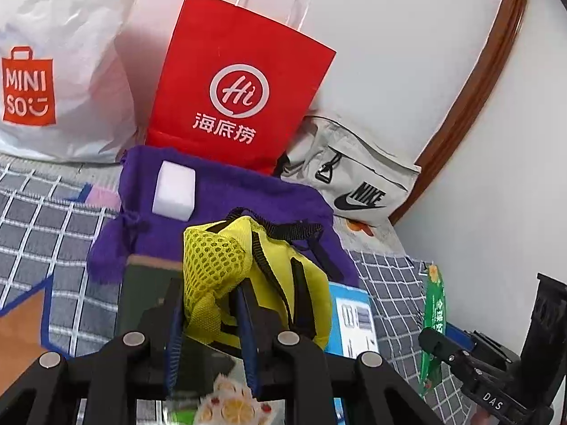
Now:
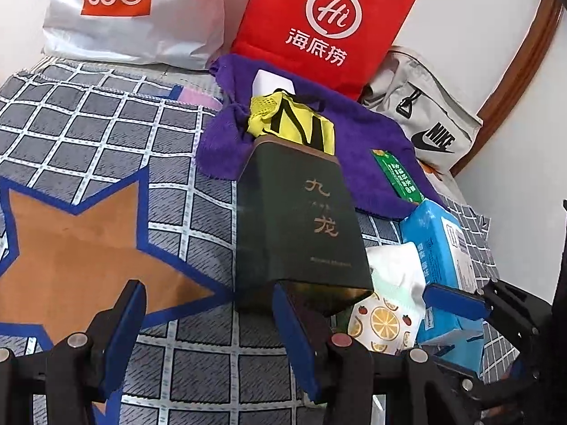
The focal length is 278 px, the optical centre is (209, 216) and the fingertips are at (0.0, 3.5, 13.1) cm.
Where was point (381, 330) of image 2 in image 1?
[232, 417]
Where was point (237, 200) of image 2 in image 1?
[119, 303]
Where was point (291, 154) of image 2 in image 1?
[153, 272]
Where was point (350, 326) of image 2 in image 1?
[199, 413]
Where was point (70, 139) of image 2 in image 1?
out of view
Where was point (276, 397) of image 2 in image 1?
out of view
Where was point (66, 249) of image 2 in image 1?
out of view
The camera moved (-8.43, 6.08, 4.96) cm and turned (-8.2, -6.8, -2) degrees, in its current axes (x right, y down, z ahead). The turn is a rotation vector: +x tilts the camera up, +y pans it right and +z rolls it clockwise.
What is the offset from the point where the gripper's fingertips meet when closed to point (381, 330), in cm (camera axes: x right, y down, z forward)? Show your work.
Match in image 1: (232, 417)
Lens distortion: too large to triangulate
Estimated depth ≈ 15.6 cm
Right of the camera ≈ 12.1 cm
Down from the camera ≈ 8.1 cm
Offset = (right, down, depth) - fingertips = (12.1, 8.1, 15.6) - (0.0, 3.5, 13.1) = (12.1, 4.6, 2.5) cm
Between the fingers? no
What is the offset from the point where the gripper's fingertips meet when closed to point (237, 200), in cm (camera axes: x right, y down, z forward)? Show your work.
Match in image 1: (119, 303)
Lens distortion: too large to triangulate
Estimated depth ≈ 22.5 cm
Right of the camera = (x - centre x) * depth / focal length = (237 - 209) * 22.5 / 278 = 2.3 cm
Down from the camera = (y - centre y) * depth / focal length = (200 - 216) * 22.5 / 278 = -1.3 cm
Offset = (right, down, depth) - fingertips = (2.3, -1.3, 22.5) - (0.0, 3.5, 13.1) = (2.3, -4.8, 9.4) cm
Between the fingers? no
